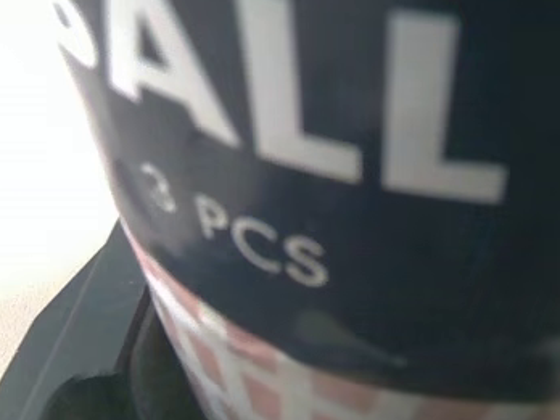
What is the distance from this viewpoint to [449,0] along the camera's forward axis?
3.1 centimetres

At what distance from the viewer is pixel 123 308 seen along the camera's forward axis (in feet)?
0.209

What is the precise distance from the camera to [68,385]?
59 mm

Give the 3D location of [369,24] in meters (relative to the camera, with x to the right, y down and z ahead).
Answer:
(0.005, -0.010, 0.034)

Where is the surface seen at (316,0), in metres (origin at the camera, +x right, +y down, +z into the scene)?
(0.002, -0.011, 0.034)

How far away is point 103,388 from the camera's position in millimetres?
60

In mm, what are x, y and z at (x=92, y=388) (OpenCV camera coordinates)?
(-16, 16, 60)

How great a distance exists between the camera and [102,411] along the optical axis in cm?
6.2

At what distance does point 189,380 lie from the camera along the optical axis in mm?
66

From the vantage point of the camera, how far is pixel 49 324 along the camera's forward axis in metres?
0.064

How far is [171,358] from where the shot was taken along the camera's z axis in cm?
6.7

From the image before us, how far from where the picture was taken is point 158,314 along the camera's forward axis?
0.065 metres
